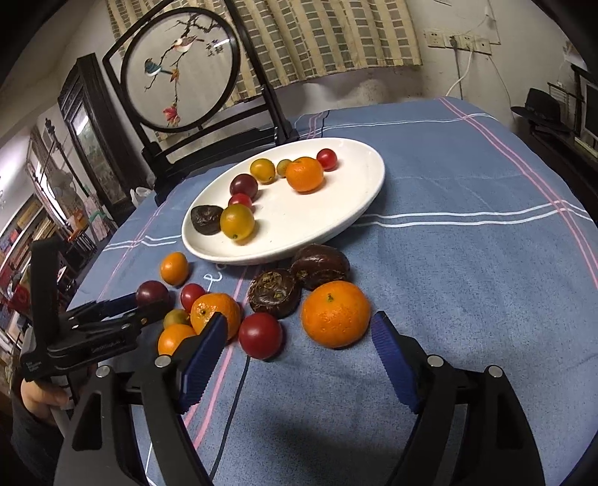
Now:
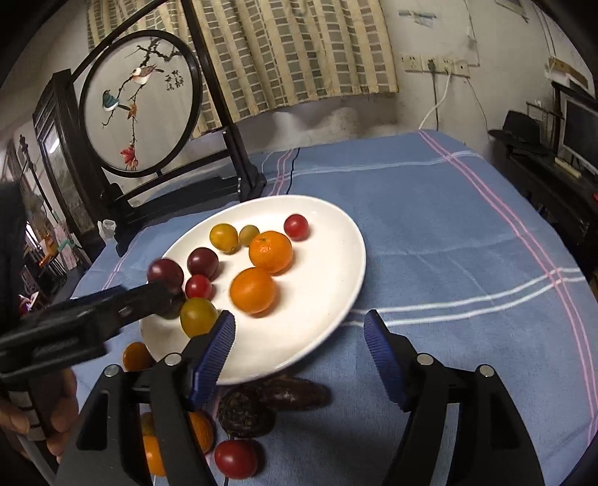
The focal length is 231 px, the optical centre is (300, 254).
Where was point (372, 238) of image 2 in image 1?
[392, 168]
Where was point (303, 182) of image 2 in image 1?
[332, 134]
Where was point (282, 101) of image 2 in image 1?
[311, 73]
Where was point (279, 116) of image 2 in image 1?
[309, 87]
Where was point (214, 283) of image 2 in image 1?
[254, 204]
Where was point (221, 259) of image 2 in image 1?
[260, 187]
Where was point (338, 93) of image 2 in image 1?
[365, 65]
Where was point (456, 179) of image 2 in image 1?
[469, 132]
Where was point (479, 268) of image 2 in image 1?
[486, 192]
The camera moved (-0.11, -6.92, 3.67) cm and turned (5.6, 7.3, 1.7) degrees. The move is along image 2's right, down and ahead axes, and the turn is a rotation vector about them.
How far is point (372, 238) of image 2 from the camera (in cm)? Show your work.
In image 1: (392, 168)
Lens distortion: too large to triangulate
Depth by eye ≈ 25.7 cm
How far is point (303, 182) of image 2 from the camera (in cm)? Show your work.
In image 1: (332, 134)
Lens distortion: too large to triangulate
Depth by eye ≈ 40.8 cm
